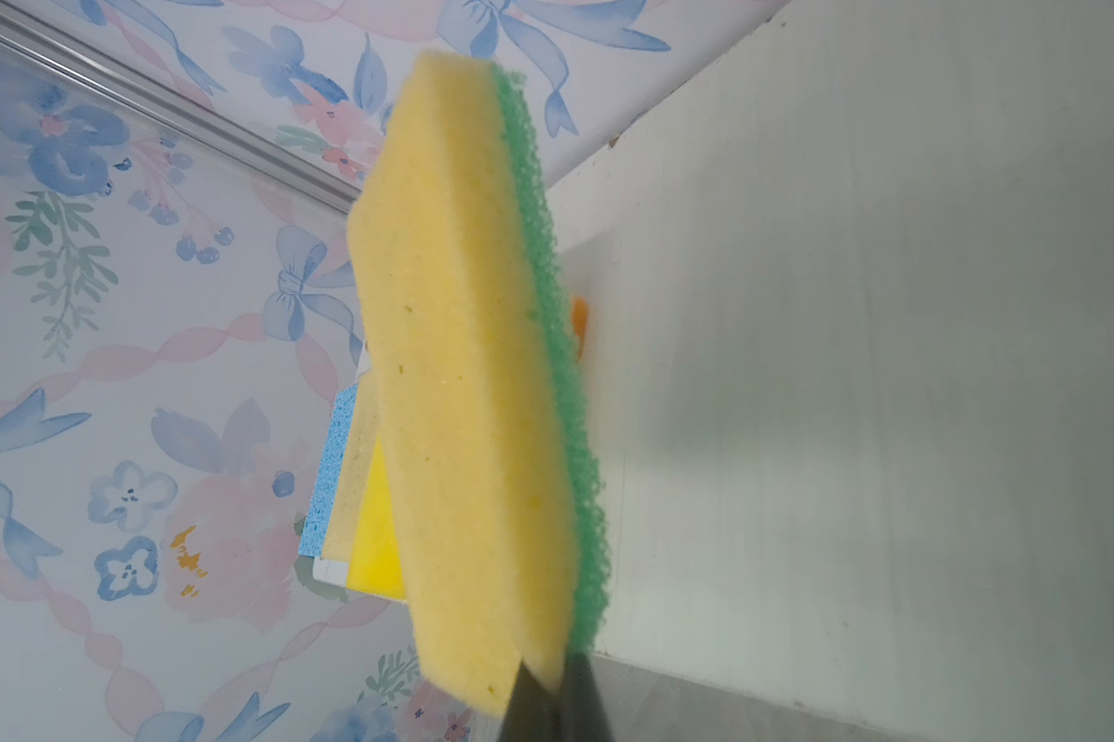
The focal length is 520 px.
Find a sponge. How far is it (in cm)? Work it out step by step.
Position in the image: (493, 475)
Opposite edges: (424, 55), (522, 662)
Size in the image = √((522 − 424)² + (662 − 55)²) = 615 px
True size ≈ 9.9 cm
Distance = focal length × true size / size in the image = 520 × 9.9 / 615 = 8.4 cm
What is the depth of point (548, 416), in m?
0.087
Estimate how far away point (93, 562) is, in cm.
54.9
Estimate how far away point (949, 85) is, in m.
0.127
